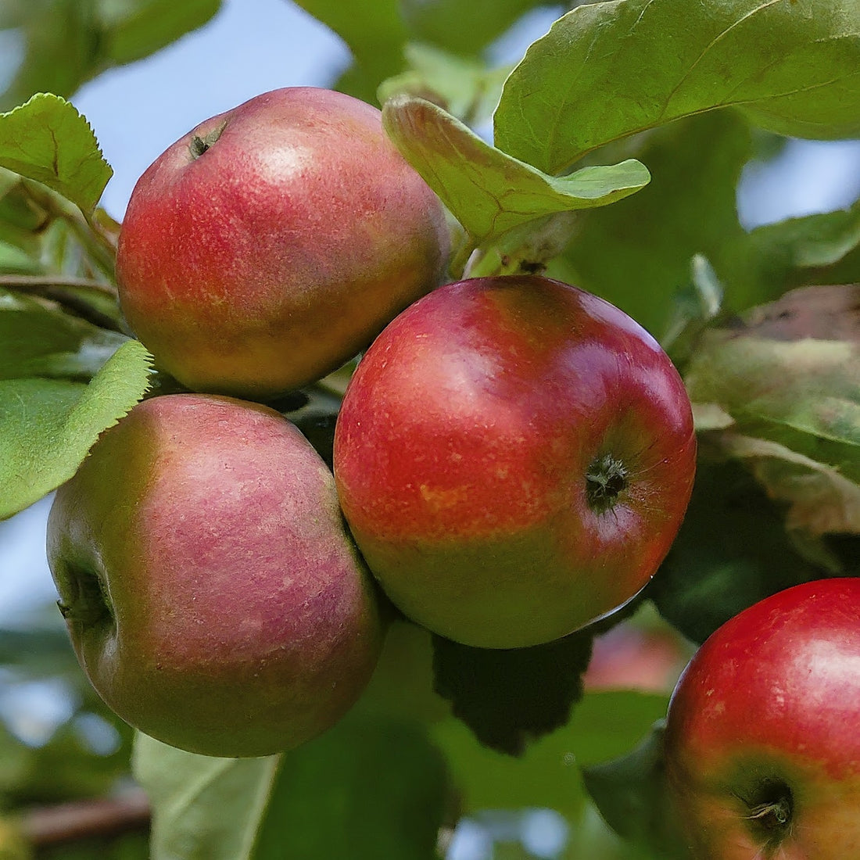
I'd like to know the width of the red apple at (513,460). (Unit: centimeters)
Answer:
7.3 cm
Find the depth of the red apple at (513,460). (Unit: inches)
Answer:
11.6 in
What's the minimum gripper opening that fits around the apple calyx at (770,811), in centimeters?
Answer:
1.2 cm
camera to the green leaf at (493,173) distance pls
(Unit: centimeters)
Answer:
29.5 cm
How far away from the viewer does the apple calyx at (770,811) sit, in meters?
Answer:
0.318 m
